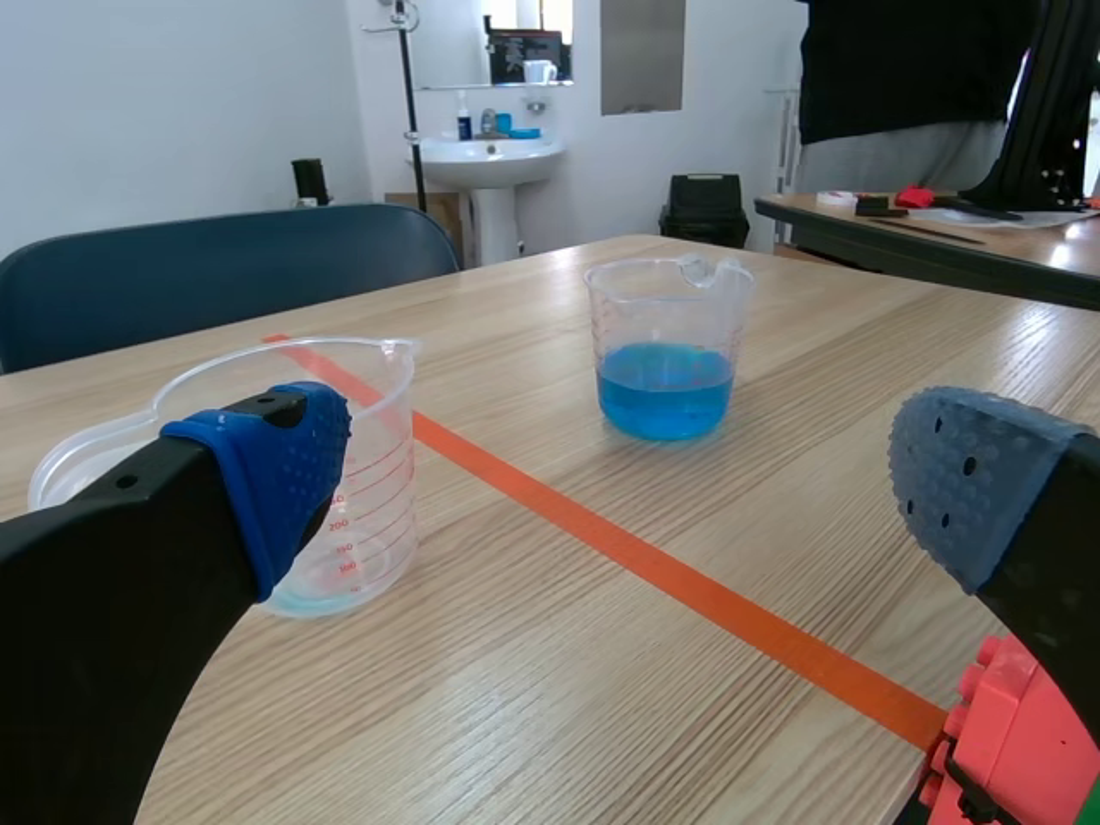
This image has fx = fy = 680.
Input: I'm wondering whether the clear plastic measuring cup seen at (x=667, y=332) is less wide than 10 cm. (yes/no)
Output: Yes.
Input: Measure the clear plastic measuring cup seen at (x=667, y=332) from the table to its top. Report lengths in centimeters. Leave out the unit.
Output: 8.6
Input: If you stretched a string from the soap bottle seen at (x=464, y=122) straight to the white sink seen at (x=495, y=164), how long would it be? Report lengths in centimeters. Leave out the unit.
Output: 33.7
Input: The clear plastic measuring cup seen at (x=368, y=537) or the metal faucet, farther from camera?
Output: metal faucet
